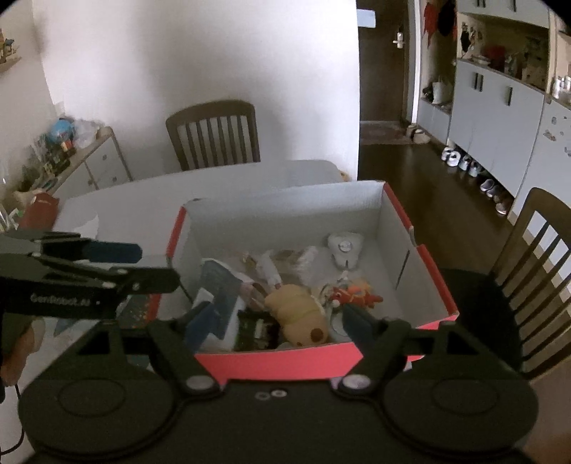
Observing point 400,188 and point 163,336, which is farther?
point 400,188

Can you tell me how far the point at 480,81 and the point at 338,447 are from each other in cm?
238.1

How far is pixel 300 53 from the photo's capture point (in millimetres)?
975

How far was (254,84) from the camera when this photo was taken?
1079 mm

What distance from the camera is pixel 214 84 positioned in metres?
1.06

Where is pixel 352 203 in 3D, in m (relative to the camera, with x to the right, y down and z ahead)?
(0.099, -0.055, 0.356)

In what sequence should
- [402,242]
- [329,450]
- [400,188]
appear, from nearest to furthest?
[329,450], [402,242], [400,188]

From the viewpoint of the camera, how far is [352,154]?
136.4cm

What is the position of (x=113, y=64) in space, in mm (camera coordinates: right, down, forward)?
(-820, -879, 886)

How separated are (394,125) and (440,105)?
66.3 centimetres

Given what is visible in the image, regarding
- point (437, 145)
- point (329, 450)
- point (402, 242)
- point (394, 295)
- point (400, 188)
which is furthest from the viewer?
point (437, 145)

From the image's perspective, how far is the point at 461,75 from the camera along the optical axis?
4.947 ft

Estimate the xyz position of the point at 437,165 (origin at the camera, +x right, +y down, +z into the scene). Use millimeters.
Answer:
(1412, -698, 2014)

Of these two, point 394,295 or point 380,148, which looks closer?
point 394,295

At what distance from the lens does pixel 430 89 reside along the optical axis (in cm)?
214.4

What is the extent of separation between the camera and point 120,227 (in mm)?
517

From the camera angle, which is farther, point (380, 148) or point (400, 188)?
point (380, 148)

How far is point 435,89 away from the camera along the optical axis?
203.5cm

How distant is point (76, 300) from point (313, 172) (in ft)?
1.77

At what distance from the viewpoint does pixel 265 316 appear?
0.979 ft

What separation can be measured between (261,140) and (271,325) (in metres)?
1.17

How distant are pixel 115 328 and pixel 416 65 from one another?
3.14m

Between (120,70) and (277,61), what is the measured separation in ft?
2.55
